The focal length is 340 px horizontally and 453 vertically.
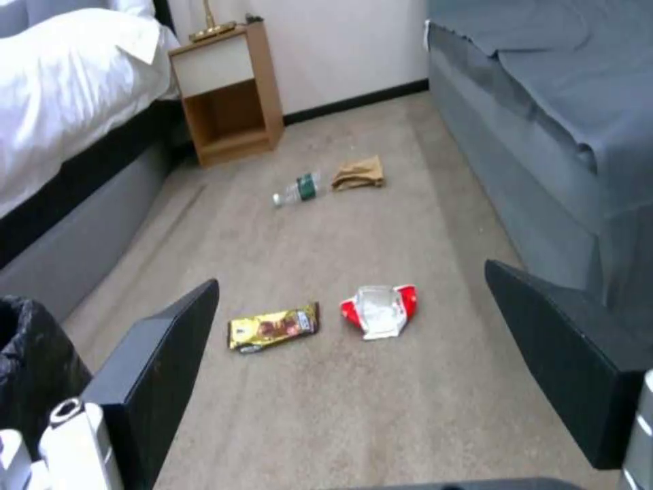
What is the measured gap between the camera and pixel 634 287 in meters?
0.41

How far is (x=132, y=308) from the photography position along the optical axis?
3.114 feet

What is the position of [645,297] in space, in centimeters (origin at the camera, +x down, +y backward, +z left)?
(5.2, -41.2, -39.8)

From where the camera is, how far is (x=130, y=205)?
1320 millimetres

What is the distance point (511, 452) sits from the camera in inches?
18.19

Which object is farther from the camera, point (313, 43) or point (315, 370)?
point (313, 43)

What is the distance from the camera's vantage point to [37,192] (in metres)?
0.92

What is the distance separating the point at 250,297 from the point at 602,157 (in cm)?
72.8

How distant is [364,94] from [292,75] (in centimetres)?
40.6

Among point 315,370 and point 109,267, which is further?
point 109,267

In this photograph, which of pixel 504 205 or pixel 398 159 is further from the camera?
pixel 398 159

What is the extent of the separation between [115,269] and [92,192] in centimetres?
21.2

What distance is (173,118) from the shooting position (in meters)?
1.71

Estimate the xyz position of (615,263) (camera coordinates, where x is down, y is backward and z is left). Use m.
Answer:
(0.020, -0.403, -0.353)

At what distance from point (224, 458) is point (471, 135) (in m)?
0.89

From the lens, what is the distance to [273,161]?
1.56 m

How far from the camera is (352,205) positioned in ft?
3.57

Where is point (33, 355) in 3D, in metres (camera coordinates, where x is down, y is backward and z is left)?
(0.112, -0.432, 0.380)

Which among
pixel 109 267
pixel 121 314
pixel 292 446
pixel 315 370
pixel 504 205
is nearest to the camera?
pixel 292 446

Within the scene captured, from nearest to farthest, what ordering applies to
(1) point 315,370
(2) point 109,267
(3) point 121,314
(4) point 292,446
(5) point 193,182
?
(4) point 292,446 < (1) point 315,370 < (3) point 121,314 < (2) point 109,267 < (5) point 193,182

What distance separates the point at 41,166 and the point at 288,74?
48.03 inches

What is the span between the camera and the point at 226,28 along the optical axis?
5.057 feet

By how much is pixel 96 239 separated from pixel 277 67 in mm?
1136
